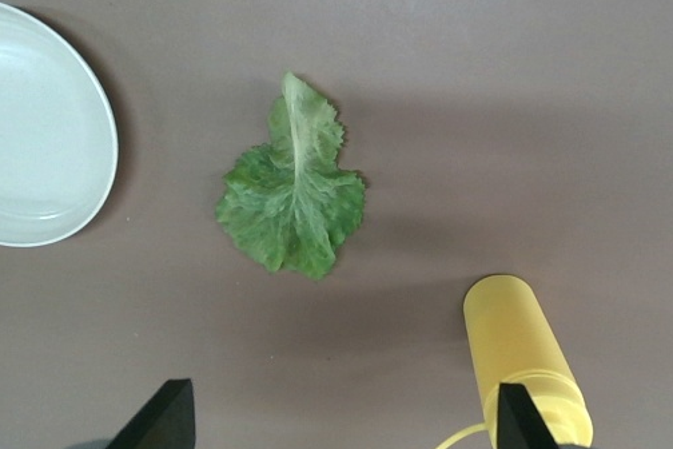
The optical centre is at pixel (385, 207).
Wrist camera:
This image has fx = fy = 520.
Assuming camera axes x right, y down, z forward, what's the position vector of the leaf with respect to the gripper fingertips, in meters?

(-0.069, -0.059, 0.265)

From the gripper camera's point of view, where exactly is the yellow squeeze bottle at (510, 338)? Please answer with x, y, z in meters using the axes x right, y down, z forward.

(0.088, 0.091, 0.360)

